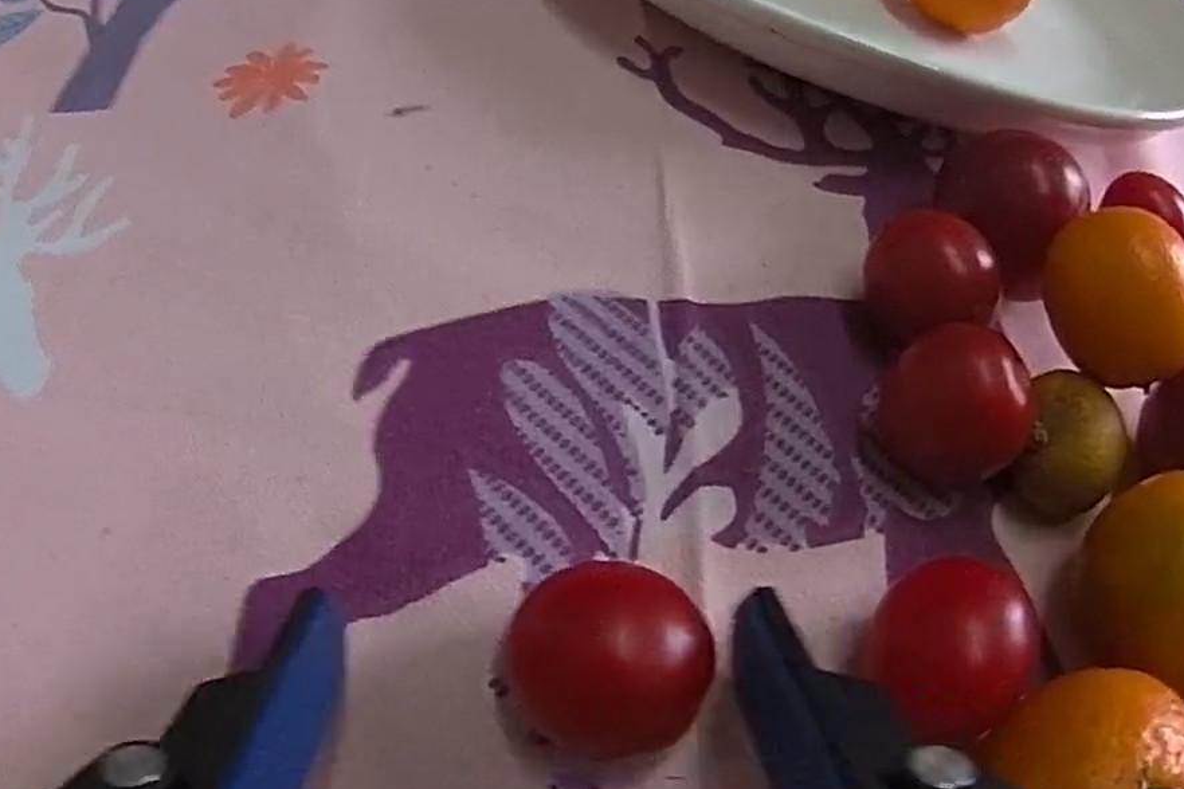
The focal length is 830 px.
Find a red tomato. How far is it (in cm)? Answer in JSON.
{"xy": [611, 660], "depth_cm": 10.6}
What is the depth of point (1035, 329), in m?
0.17
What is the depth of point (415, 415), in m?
0.15
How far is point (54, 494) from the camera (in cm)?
14.2
